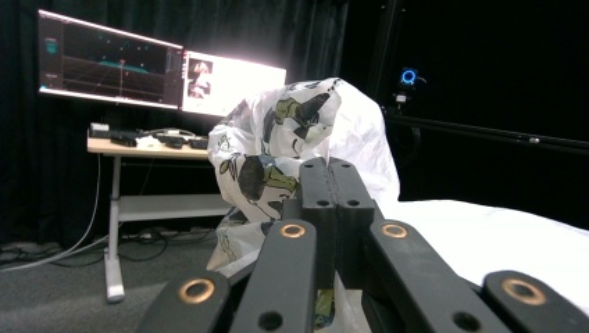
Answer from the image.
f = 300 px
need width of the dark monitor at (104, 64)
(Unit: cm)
33.2 cm
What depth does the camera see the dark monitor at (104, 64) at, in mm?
1414 mm
